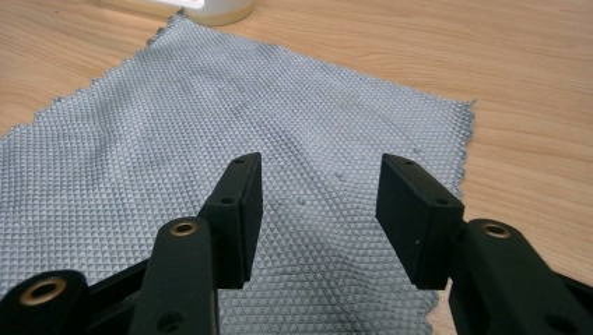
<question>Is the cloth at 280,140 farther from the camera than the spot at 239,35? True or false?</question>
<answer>False</answer>
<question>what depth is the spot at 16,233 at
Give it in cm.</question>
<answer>13.6cm</answer>
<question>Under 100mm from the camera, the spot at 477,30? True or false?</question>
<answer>False</answer>
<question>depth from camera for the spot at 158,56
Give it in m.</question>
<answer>0.222m</answer>
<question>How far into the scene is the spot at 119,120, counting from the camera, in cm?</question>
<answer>17.4cm</answer>
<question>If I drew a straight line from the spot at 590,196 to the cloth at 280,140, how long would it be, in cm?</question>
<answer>15.4cm</answer>
